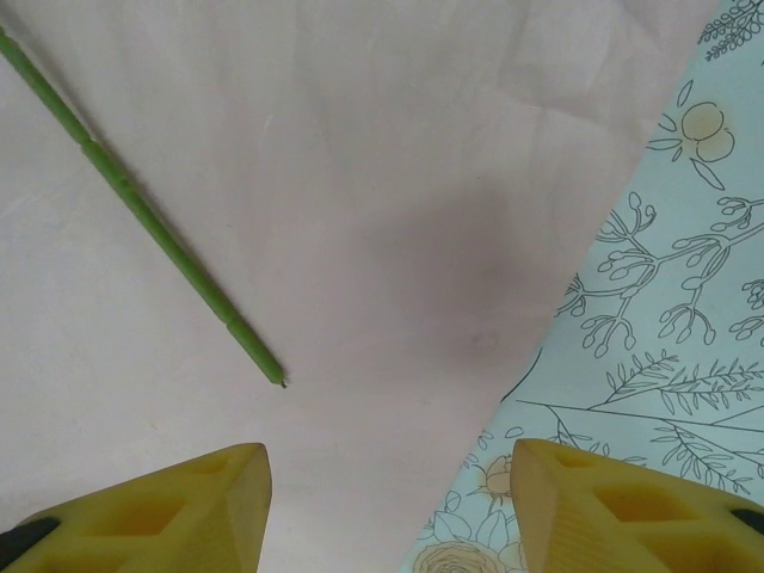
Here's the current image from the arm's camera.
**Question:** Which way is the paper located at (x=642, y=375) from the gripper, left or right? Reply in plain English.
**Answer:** To center on the paper located at (x=642, y=375), the arm must translate right.

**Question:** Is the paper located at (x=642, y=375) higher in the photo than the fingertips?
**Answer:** Yes.

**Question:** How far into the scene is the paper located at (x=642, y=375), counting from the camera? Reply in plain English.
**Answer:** The paper located at (x=642, y=375) lies at roughly 15.5 cm from the camera.

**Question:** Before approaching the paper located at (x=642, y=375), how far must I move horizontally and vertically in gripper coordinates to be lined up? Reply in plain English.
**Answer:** Aligning the claw with the paper located at (x=642, y=375) in the gripper frame takes 8.5 cm to the right and 2.1 cm down.

